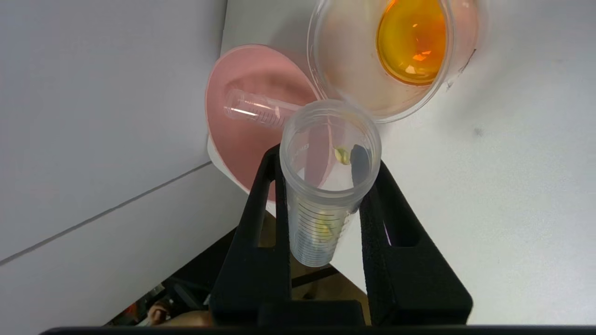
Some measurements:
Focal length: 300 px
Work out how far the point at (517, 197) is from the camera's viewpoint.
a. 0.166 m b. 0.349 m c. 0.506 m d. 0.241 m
d
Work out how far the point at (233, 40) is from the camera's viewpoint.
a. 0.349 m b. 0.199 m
a
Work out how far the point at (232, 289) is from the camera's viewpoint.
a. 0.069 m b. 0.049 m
a
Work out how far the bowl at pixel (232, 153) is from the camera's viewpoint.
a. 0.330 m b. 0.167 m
a
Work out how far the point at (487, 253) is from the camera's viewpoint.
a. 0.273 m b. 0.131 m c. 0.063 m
a
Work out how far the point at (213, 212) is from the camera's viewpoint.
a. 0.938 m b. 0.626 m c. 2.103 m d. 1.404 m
b
